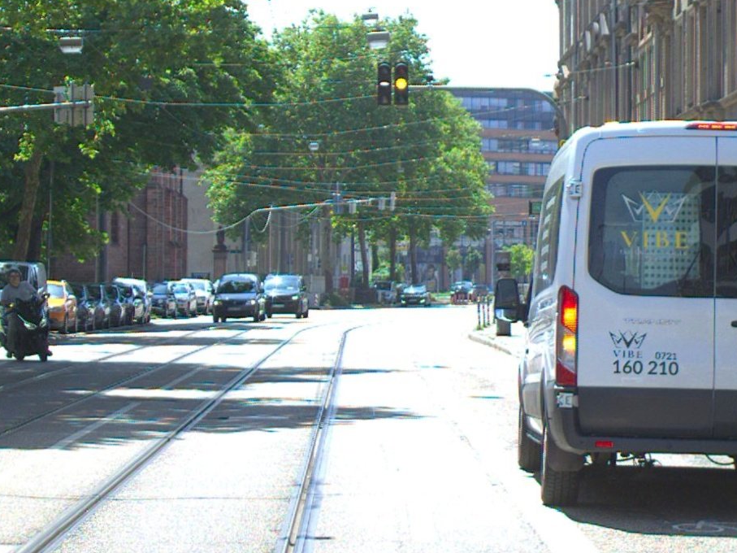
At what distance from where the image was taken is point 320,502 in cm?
1940

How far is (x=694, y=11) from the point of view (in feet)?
185

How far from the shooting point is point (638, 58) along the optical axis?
69.6 m

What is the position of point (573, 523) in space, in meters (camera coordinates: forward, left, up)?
(17.35, -1.27, -1.53)

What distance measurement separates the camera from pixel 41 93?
70.2m

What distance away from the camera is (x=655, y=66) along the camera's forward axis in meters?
63.1

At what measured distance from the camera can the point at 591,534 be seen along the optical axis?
16.7 m

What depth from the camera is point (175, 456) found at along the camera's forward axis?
24.3m

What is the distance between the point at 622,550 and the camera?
51.6 ft

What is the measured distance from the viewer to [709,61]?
53964 mm
